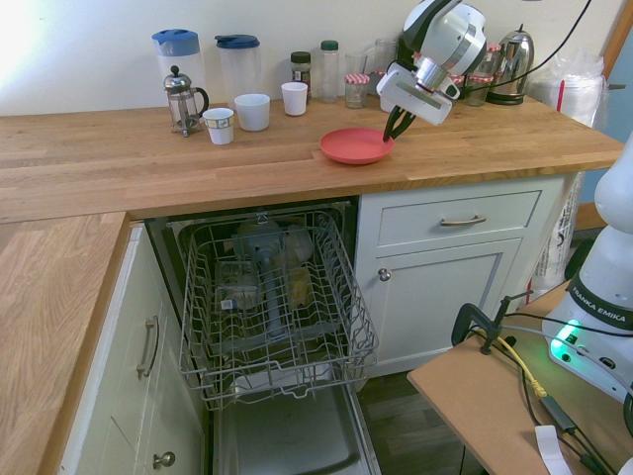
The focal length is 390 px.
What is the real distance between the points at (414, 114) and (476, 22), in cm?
24.2
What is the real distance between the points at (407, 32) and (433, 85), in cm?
16.4
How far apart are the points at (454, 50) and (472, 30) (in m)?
0.051
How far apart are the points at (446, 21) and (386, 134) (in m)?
0.304
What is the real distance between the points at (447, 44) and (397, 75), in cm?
15.3
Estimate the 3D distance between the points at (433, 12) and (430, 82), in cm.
19.0
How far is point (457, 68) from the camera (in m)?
0.820
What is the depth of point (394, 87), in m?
0.936
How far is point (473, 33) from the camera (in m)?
0.782
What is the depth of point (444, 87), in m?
0.929
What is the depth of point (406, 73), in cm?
91.9
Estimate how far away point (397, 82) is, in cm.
93.2
